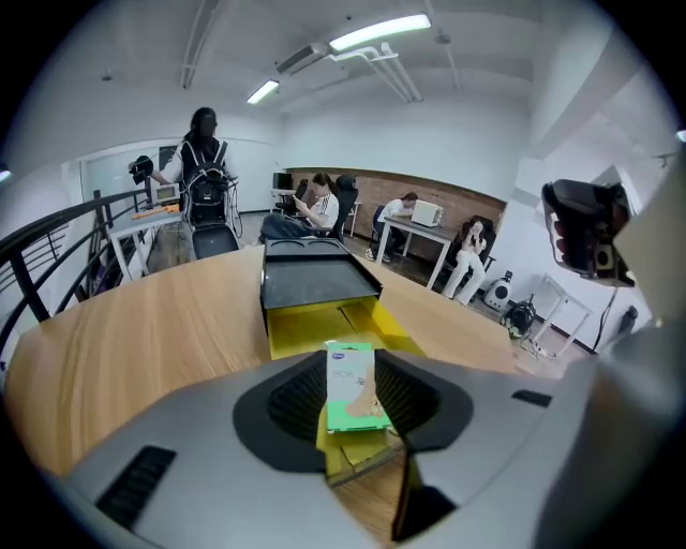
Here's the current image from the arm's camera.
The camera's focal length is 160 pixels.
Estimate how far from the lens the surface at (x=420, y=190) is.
About 247 cm.

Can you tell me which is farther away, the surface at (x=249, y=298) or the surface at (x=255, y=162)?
The surface at (x=255, y=162).

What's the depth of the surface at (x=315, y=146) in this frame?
About 336 cm.

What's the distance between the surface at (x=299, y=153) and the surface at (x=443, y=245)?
About 427 cm.

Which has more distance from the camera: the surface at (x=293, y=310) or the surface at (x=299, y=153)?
The surface at (x=299, y=153).

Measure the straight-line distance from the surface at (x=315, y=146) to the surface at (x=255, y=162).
About 191 cm.

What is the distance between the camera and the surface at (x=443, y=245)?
About 256 cm.

